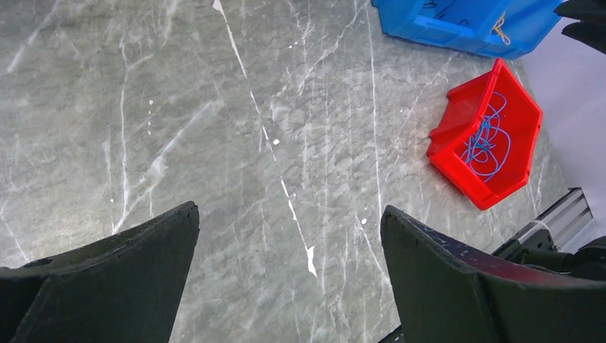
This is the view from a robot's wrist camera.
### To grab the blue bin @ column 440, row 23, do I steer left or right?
right

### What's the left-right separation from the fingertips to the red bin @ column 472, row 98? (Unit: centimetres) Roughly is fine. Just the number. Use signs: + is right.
25

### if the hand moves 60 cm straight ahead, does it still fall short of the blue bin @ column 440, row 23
no

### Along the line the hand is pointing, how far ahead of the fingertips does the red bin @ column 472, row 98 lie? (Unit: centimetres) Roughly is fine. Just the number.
28

